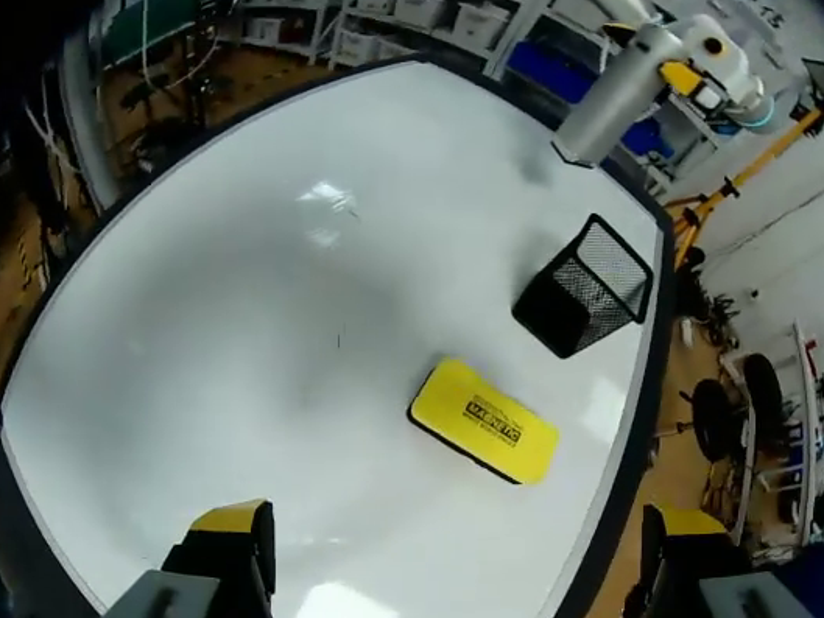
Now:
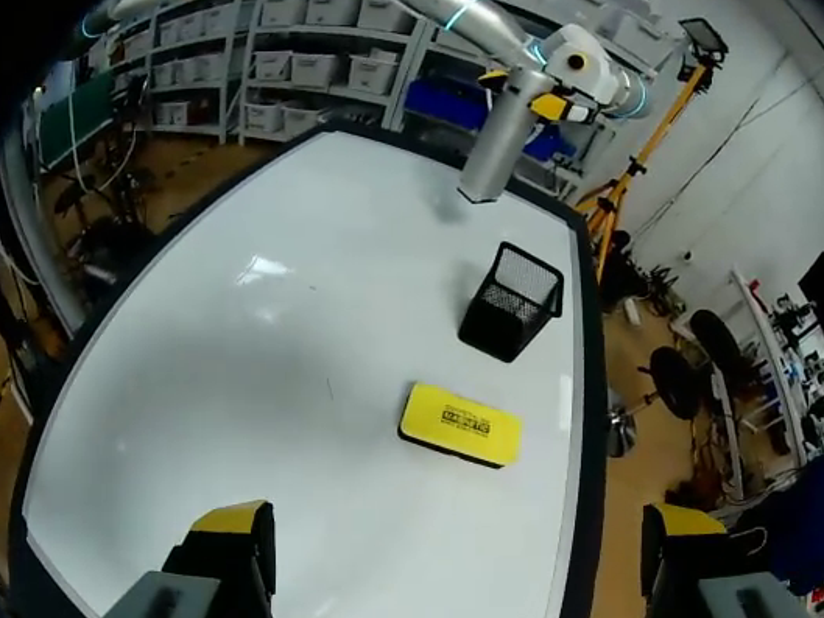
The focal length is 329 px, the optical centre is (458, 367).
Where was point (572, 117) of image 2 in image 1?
[701, 100]
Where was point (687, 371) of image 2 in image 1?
[728, 411]
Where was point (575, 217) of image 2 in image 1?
[665, 217]
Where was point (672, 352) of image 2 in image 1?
[718, 387]
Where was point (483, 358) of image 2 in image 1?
[534, 346]
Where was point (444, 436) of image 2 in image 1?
[462, 432]
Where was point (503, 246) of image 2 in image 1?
[593, 220]
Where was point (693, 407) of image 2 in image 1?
[723, 450]
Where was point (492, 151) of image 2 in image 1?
[602, 112]
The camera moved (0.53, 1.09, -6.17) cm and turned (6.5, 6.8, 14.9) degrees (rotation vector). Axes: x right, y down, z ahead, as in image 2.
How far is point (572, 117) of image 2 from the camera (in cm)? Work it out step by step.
In image 1: (701, 100)
Lens distortion: too large to triangulate
Depth by eye ≈ 26.8 cm
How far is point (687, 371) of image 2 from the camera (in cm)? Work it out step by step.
In image 1: (728, 411)
Lens distortion: too large to triangulate
Depth by eye ≈ 110.5 cm
